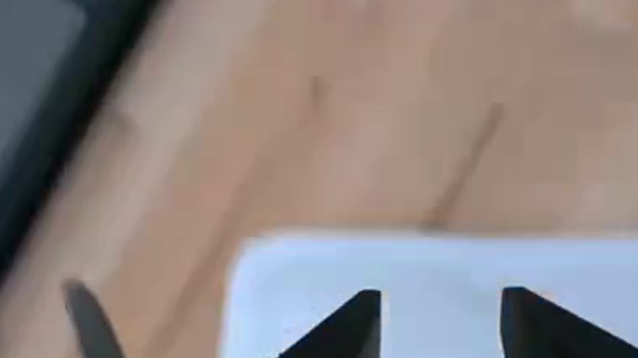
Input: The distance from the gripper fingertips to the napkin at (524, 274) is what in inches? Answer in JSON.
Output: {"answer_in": 4.4}
